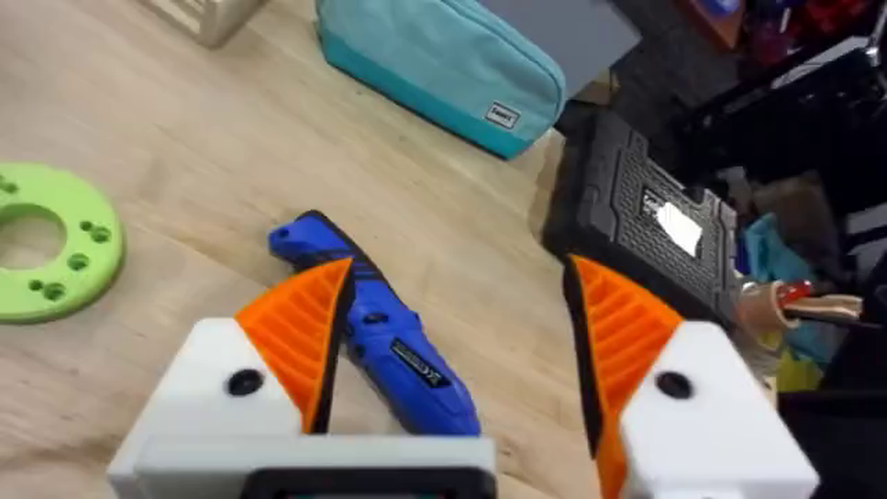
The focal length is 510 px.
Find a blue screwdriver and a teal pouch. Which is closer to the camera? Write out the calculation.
Blue screwdriver: pixel (374, 326), depth ≈ 33.4 cm
Teal pouch: pixel (444, 63), depth ≈ 43.0 cm
Comparison: 33.4 < 43.0
Closer to the camera: blue screwdriver
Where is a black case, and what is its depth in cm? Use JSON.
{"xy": [652, 208], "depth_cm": 51.1}
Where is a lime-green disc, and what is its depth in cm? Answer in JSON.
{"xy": [50, 243], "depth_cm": 29.2}
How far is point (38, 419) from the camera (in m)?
0.269
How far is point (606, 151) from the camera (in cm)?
50.3
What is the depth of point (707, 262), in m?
0.531
